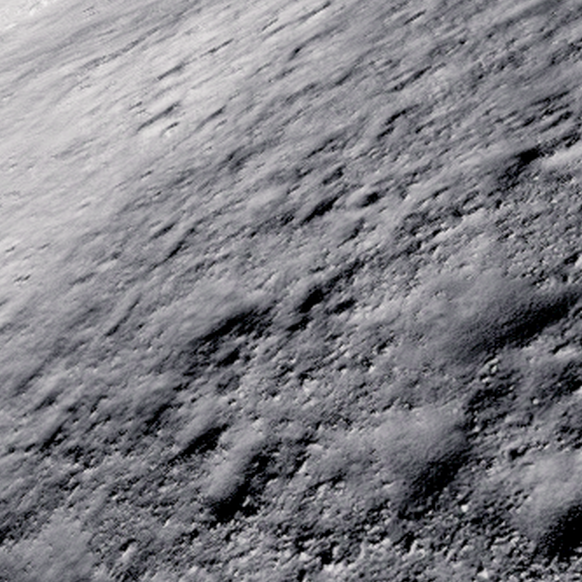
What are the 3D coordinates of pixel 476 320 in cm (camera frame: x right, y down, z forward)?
(194, 25, 669)

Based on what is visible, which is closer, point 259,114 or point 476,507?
point 476,507

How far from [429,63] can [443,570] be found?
878cm

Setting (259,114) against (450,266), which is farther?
(259,114)

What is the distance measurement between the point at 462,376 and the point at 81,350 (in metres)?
7.23

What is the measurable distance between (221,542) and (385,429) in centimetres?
211

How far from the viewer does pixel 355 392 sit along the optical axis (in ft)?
22.7

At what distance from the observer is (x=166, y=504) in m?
7.18

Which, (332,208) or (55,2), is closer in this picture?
(332,208)

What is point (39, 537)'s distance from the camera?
25.9ft

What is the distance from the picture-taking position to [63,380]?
1031 cm

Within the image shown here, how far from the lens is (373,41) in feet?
42.1

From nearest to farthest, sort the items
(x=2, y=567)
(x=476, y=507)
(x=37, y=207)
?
(x=476, y=507)
(x=2, y=567)
(x=37, y=207)

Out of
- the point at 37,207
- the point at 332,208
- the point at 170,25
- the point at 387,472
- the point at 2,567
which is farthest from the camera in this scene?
the point at 170,25

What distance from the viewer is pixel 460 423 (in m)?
6.01

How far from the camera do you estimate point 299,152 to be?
11244 mm

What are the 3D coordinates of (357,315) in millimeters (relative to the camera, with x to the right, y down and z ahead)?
(796, 253, 7645)

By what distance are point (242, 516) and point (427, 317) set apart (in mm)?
3031

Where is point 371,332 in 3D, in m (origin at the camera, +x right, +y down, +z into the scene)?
(0.92, 0.45, 7.35)

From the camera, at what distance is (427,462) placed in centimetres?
593

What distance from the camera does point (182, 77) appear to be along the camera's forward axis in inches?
713

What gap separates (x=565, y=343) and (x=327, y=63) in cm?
960

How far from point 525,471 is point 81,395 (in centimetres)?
695
